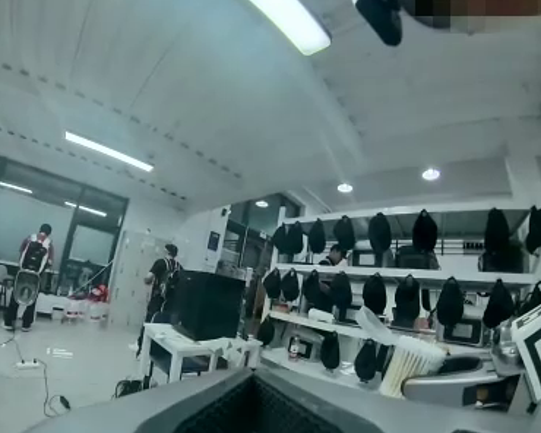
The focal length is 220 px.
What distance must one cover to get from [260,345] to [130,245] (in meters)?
3.090

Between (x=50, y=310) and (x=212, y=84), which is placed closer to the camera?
(x=212, y=84)

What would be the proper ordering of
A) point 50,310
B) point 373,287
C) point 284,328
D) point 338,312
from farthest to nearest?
point 50,310 > point 284,328 > point 338,312 > point 373,287

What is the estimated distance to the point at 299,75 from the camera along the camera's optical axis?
1.731 m

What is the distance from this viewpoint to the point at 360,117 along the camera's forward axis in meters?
2.029

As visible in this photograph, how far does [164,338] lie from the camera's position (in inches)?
46.53

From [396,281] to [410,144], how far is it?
5.011ft

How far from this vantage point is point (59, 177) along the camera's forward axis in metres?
3.080

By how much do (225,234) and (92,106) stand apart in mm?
4142

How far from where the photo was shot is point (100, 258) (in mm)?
3428

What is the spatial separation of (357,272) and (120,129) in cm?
315.2

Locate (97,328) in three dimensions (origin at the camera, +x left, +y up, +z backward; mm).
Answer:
(2827, -1716, -2639)

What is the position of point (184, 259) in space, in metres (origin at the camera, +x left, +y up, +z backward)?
(1.865, -0.903, -4.517)

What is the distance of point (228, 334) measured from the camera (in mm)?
1417

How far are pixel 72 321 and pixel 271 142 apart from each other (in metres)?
4.160

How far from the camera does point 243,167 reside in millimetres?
3221

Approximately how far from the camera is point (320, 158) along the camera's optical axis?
2740 millimetres

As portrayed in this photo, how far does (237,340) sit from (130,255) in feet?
9.738

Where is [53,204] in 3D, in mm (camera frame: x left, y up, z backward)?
(3827, 426, -2945)

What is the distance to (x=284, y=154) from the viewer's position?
2.792 meters

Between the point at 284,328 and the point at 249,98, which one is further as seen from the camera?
the point at 249,98

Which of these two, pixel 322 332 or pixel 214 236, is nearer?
pixel 322 332

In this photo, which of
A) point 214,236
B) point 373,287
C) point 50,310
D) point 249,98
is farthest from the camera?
point 214,236
